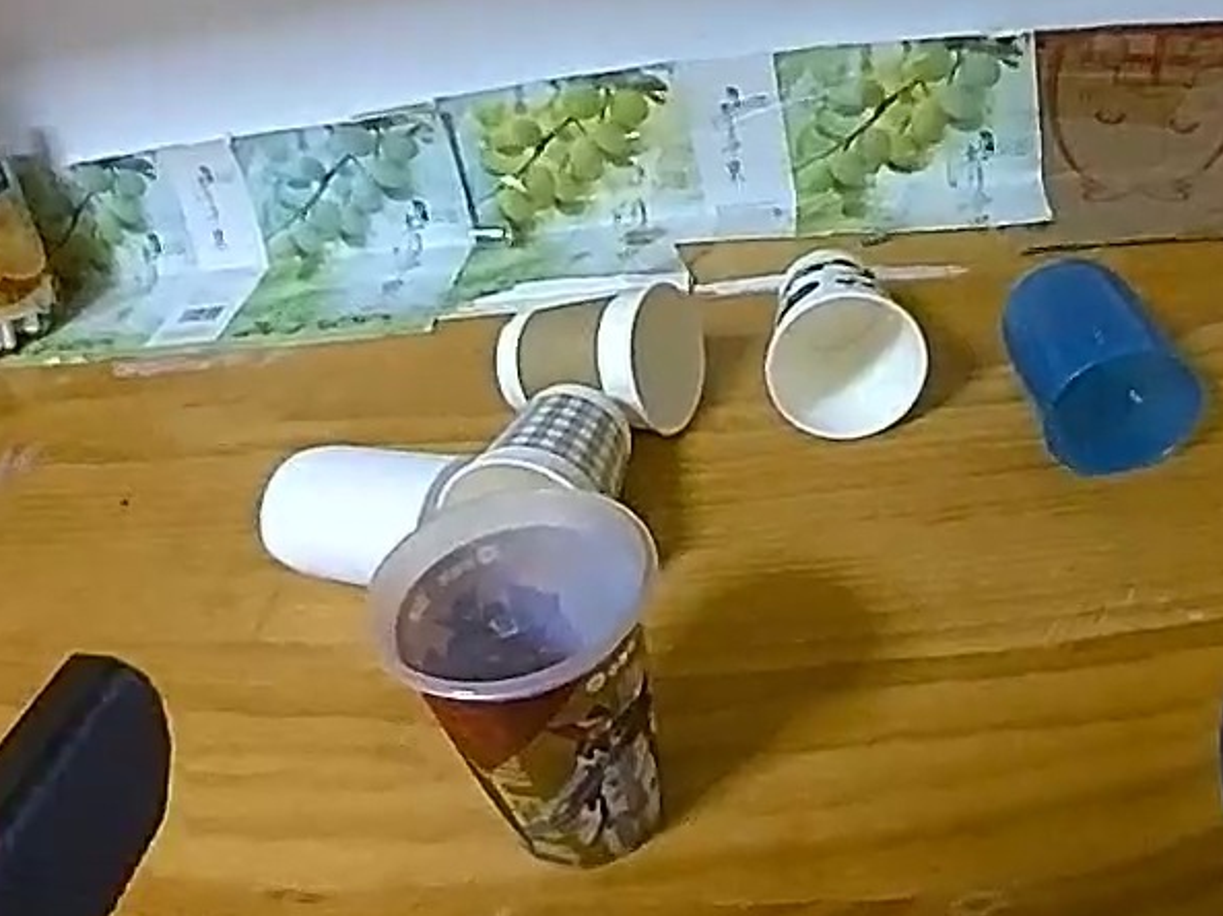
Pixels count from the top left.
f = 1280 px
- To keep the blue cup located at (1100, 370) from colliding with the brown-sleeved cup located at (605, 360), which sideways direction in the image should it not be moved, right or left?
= left
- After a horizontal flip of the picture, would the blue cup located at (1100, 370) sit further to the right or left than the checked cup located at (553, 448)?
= left
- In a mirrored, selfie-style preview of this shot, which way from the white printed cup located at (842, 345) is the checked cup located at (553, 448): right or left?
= right
